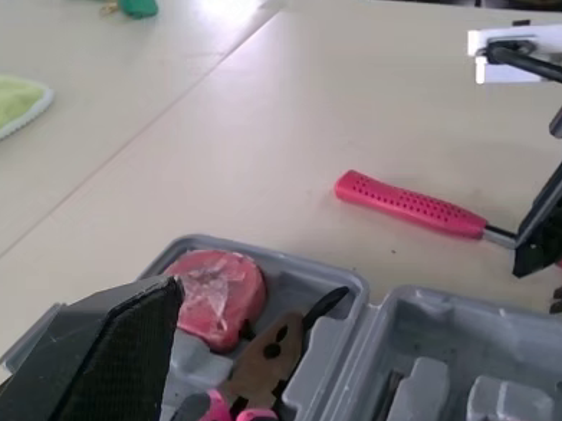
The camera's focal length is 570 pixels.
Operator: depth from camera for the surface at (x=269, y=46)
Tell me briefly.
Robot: Maybe 59.5 cm.
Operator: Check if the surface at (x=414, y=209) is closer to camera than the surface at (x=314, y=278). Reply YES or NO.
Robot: NO
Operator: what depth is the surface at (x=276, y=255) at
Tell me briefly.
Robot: Somewhere near 31.2 cm.
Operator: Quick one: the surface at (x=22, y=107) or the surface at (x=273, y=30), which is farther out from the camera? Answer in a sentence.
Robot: The surface at (x=273, y=30) is farther.
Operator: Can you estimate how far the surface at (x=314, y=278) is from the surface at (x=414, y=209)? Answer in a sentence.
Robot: I get 9.0 cm.
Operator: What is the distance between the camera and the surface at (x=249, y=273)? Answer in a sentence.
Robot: Its depth is about 30.2 cm.
